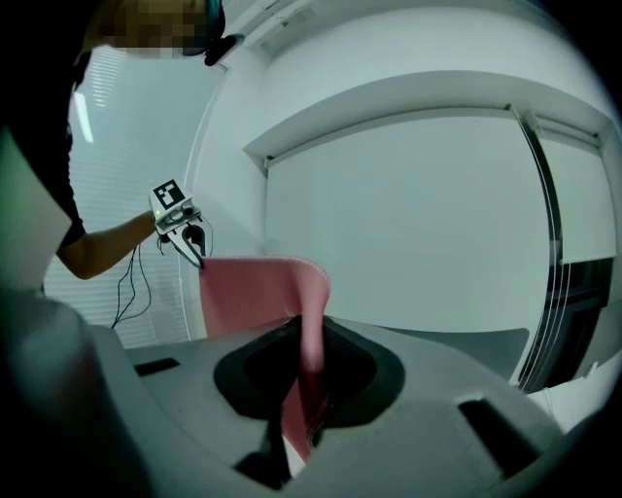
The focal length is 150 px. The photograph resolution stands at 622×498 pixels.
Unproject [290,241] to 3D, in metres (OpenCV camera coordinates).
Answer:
(-0.106, -0.011, 0.704)

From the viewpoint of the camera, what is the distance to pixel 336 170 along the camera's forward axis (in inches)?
23.09

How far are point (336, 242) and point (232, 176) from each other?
641mm

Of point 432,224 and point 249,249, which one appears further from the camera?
point 249,249

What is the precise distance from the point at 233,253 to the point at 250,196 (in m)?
0.33

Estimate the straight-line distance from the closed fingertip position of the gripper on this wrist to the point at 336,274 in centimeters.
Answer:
47.9

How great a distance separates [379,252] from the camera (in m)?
0.49

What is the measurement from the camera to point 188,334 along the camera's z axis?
18.28 inches

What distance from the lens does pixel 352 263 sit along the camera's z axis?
1.762 ft

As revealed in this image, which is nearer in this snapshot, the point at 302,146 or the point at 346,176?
the point at 346,176

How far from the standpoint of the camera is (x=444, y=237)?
372mm

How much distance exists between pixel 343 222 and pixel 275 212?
391mm

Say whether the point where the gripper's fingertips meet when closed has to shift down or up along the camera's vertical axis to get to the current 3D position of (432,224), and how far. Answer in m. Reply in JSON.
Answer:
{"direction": "up", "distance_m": 0.117}

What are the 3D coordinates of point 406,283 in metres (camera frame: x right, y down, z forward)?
(0.315, 0.132, 0.431)

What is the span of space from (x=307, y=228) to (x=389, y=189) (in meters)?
0.37

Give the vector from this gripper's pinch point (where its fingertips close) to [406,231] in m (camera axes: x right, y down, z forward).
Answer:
(0.323, -0.097, 0.334)

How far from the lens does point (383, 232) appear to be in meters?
0.48

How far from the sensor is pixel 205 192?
1.883 ft

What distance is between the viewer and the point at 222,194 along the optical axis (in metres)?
0.64

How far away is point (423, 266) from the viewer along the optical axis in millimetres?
406

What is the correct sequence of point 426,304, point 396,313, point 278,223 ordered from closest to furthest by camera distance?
point 426,304 → point 396,313 → point 278,223

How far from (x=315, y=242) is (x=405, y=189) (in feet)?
1.33

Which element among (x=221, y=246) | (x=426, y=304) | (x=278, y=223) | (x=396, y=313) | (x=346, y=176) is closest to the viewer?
(x=426, y=304)

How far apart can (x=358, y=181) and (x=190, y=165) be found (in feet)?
2.51

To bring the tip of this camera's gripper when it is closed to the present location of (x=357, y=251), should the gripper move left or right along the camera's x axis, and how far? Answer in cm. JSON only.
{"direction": "right", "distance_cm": 17.4}

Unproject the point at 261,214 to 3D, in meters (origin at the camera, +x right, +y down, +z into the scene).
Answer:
(-0.300, -0.177, 0.845)

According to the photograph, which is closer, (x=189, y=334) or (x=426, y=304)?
(x=426, y=304)
